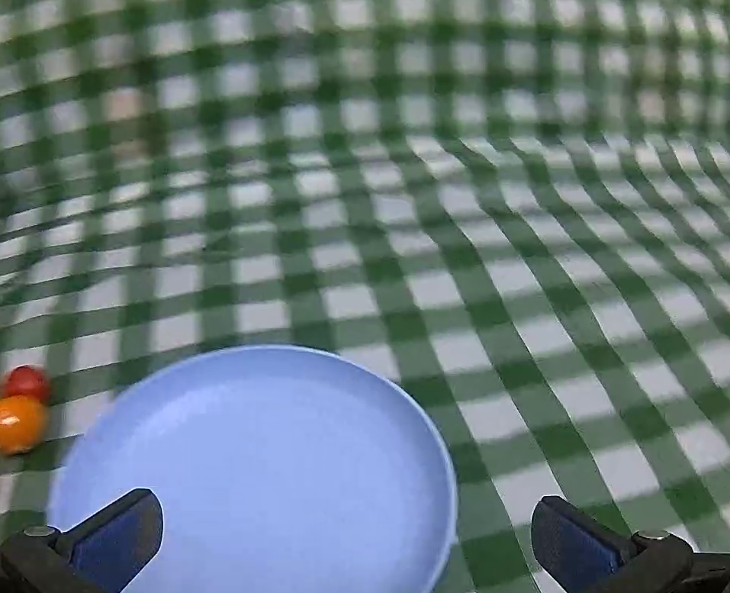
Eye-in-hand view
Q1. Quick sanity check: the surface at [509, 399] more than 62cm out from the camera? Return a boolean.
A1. False

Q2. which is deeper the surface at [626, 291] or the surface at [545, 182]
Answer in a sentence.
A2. Checking the surface at [626, 291] against the surface at [545, 182], the farther from the camera turns out to be the surface at [545, 182].

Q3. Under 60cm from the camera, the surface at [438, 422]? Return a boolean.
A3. True

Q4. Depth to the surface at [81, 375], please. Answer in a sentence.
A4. The camera sees the surface at [81, 375] at a depth of 35.5cm.

